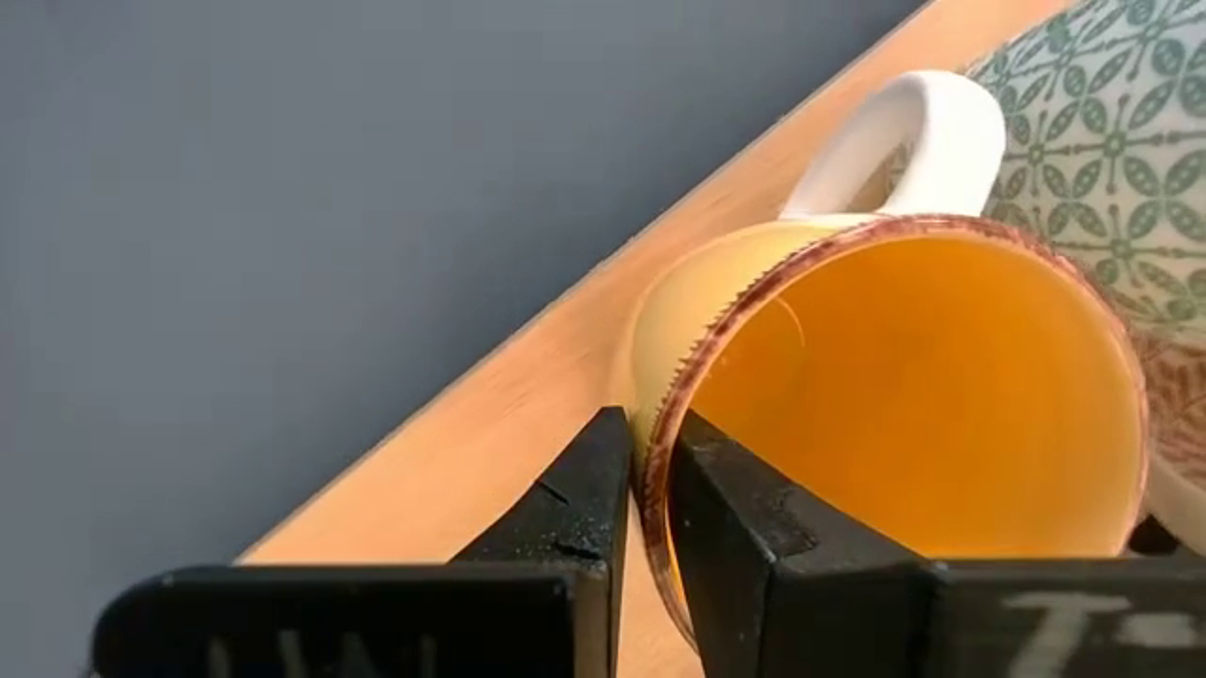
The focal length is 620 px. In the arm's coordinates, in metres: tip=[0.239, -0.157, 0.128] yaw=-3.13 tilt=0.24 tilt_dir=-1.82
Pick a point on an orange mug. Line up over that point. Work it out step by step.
Orange mug: pixel (905, 434)
Spot straight below the gripper: (614, 359)
Error right in the picture ≈ 0.055 m
Error up in the picture ≈ -0.004 m
Picture right, in the arm's axes = (cos(yaw), sin(yaw)) = (cos(-3.13), sin(-3.13)) = (-1.000, -0.012)
Picture up, in the arm's axes = (-sin(yaw), cos(yaw)) = (0.012, -1.000)
Move = error right * picture right + error up * picture up = 0.055 * (-1.000, -0.012) + (-0.004) * (0.012, -1.000) = (-0.055, 0.003) m
Goal = tip + move = (0.239, -0.157) + (-0.055, 0.003) = (0.184, -0.154) m
Length of the move = sqrt((-0.055)^2 + 0.003^2) = 0.055 m
Already lined up (within 0.02 m)? 0.055 >= 0.02, so no
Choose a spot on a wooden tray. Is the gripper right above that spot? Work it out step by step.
Wooden tray: pixel (472, 469)
Spot straight below the gripper: (614, 359)
Error right in the picture ≈ -0.046 m
Error up in the picture ≈ -0.035 m
Picture right, in the arm's axes = (cos(yaw), sin(yaw)) = (cos(-3.13), sin(-3.13)) = (-1.000, -0.012)
Picture up, in the arm's axes = (-sin(yaw), cos(yaw)) = (0.012, -1.000)
Move = error right * picture right + error up * picture up = -0.046 * (-1.000, -0.012) + (-0.035) * (0.012, -1.000) = (0.046, 0.036) m
Goal = tip + move = (0.239, -0.157) + (0.046, 0.036) = (0.285, -0.121) m
Length of the move = sqrt(0.046^2 + 0.036^2) = 0.058 m
Lined up (within 0.02 m)? 0.058 >= 0.02, so no
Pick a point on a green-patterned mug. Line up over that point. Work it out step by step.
Green-patterned mug: pixel (1112, 153)
Spot straight below the gripper: (614, 359)
Error right in the picture ≈ 0.083 m
Error up in the picture ≈ 0.052 m
Picture right, in the arm's axes = (cos(yaw), sin(yaw)) = (cos(-3.13), sin(-3.13)) = (-1.000, -0.012)
Picture up, in the arm's axes = (-sin(yaw), cos(yaw)) = (0.012, -1.000)
Move = error right * picture right + error up * picture up = 0.083 * (-1.000, -0.012) + 0.052 * (0.012, -1.000) = (-0.082, -0.053) m
Goal = tip + move = (0.239, -0.157) + (-0.082, -0.053) = (0.157, -0.210) m
Length of the move = sqrt((-0.082)^2 + (-0.053)^2) = 0.098 m
Already lined up (within 0.02 m)? 0.098 >= 0.02, so no
